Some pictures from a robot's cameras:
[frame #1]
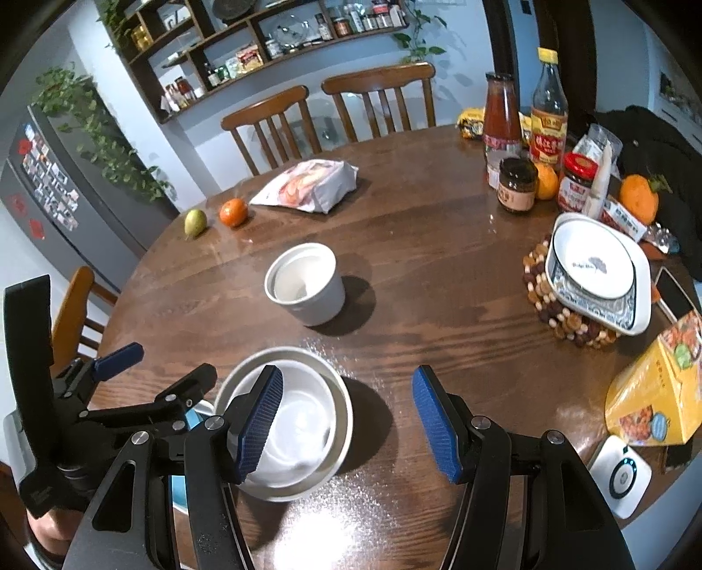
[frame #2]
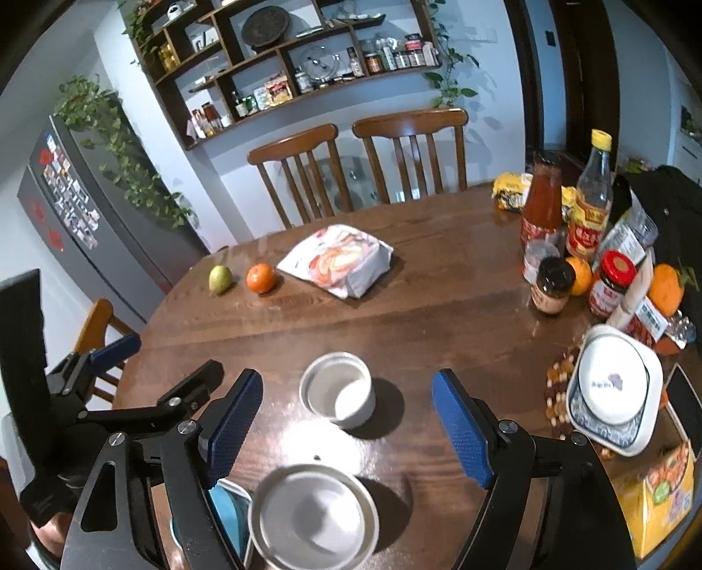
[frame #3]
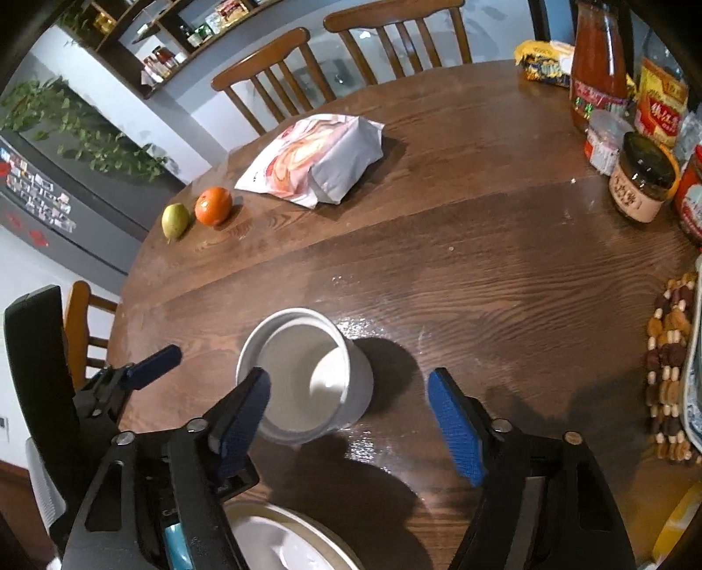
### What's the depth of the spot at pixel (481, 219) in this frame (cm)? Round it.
21

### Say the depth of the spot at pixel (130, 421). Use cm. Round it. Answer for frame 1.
10

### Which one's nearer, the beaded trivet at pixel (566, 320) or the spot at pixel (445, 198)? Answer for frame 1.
beaded trivet at pixel (566, 320)

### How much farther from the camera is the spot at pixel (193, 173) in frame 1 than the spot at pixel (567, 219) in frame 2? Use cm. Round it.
83

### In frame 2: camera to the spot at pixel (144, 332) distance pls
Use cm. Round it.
61

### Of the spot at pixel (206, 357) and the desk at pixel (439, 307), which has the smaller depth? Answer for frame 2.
desk at pixel (439, 307)

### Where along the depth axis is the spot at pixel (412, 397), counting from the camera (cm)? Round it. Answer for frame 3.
18

